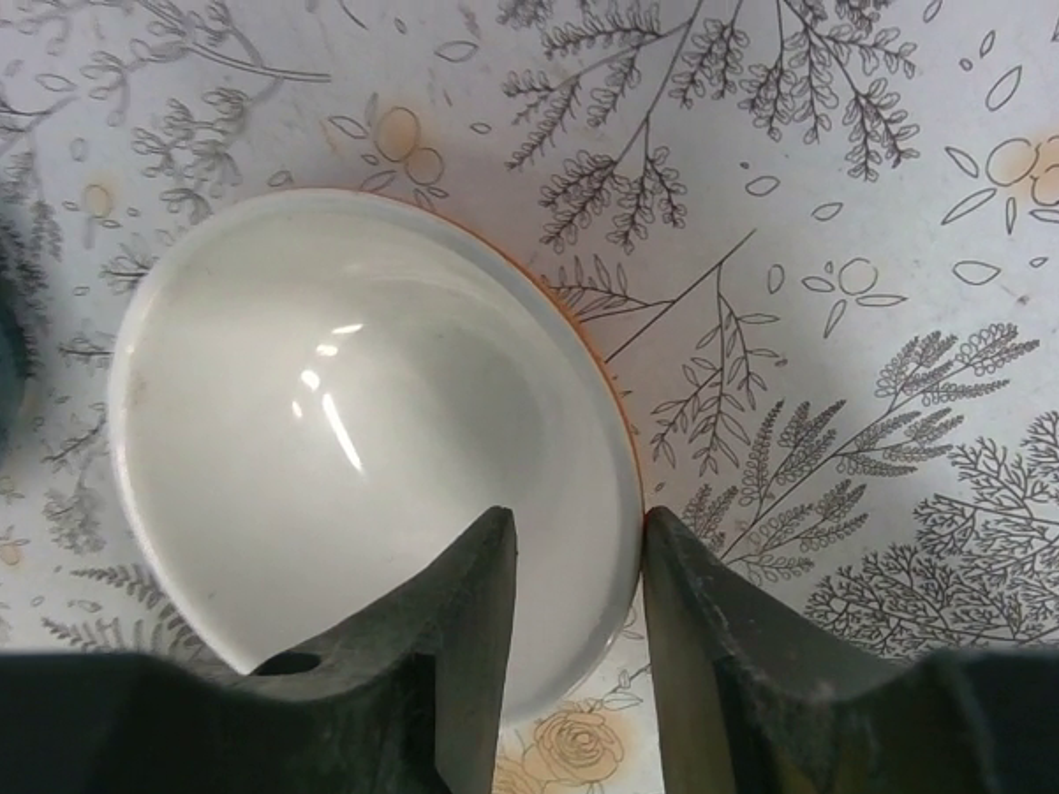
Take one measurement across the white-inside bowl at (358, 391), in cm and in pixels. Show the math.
Physical size ≈ 11.1 cm
Opposite edges: (110, 397), (641, 495)
Size in the image = √((641 - 110)² + (495 - 397)²) = 540 px
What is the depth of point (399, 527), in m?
0.195
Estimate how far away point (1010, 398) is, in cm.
16.9
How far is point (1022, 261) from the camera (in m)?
0.160
